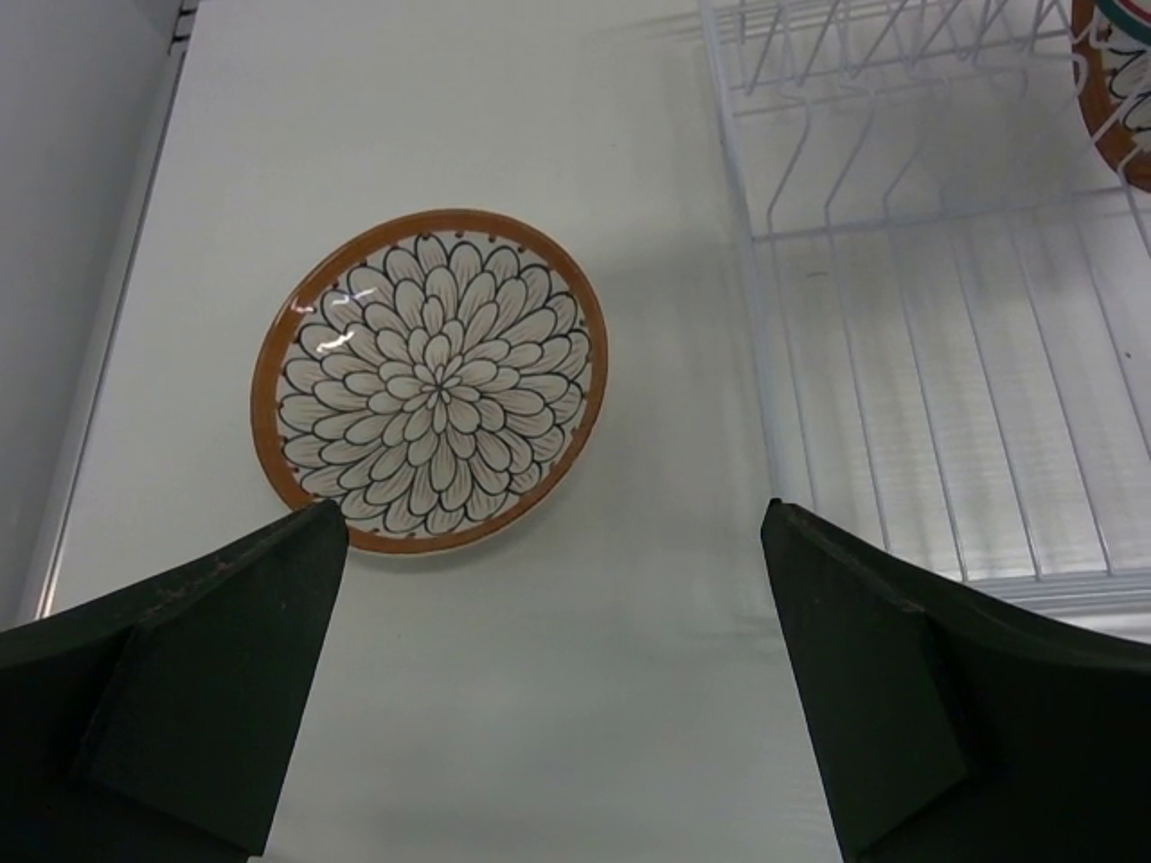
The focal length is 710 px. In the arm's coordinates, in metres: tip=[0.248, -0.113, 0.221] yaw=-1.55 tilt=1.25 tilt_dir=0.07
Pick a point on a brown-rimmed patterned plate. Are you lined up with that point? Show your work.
Brown-rimmed patterned plate: pixel (428, 382)
Spot straight below the gripper: (629, 631)
Offset right in the image ≈ -0.111 m
Offset up in the image ≈ 0.141 m
Image right, in the arm's axes = (cos(yaw), sin(yaw)) = (cos(-1.55), sin(-1.55)) = (0.021, -1.000)
Image up, in the arm's axes = (-sin(yaw), cos(yaw)) = (1.000, 0.021)
Move = offset right · image right + offset up · image up = -0.111 · (0.021, -1.000) + 0.141 · (1.000, 0.021) = (0.139, 0.114) m
New position = tip + move = (0.248, -0.113) + (0.139, 0.114) = (0.387, 0.001) m
Distance to move = √(0.139² + 0.114²) = 0.180 m
Lined up (within 0.02 m)? 0.180 ≥ 0.02, so no
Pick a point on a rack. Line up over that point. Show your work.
Rack: pixel (945, 247)
Spot straight below the gripper: (629, 631)
Offset right in the image ≈ 0.183 m
Offset up in the image ≈ 0.200 m
Image right, in the arm's axes = (cos(yaw), sin(yaw)) = (cos(-1.55), sin(-1.55)) = (0.021, -1.000)
Image up, in the arm's axes = (-sin(yaw), cos(yaw)) = (1.000, 0.021)
Move = offset right · image right + offset up · image up = 0.183 · (0.021, -1.000) + 0.200 · (1.000, 0.021) = (0.204, -0.179) m
New position = tip + move = (0.248, -0.113) + (0.204, -0.179) = (0.452, -0.292) m
Distance to move = √(0.204² + (-0.179)²) = 0.271 m
Already lined up (within 0.02 m)? 0.271 ≥ 0.02, so no
